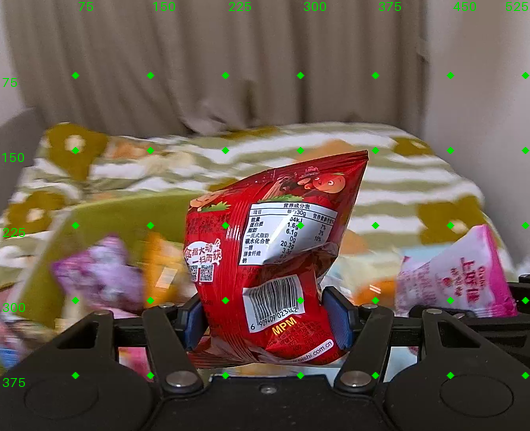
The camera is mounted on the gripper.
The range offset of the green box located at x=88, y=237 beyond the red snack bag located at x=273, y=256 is 295 mm.
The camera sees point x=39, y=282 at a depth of 299 mm.
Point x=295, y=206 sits 122 mm from the camera.
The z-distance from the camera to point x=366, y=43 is 1166 mm.
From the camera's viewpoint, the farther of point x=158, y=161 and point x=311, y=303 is point x=158, y=161.
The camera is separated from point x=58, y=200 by 916 mm.
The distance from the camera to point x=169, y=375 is 60 mm.
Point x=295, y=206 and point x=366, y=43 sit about 1406 mm from each other.
